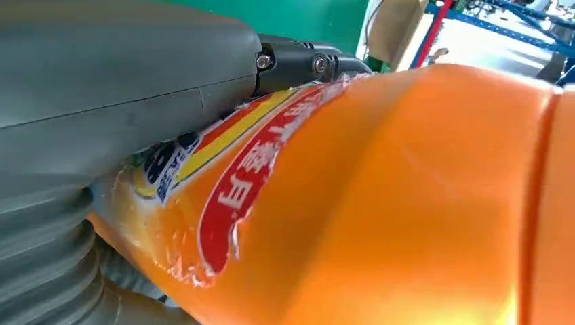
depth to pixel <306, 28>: 21.1 inches
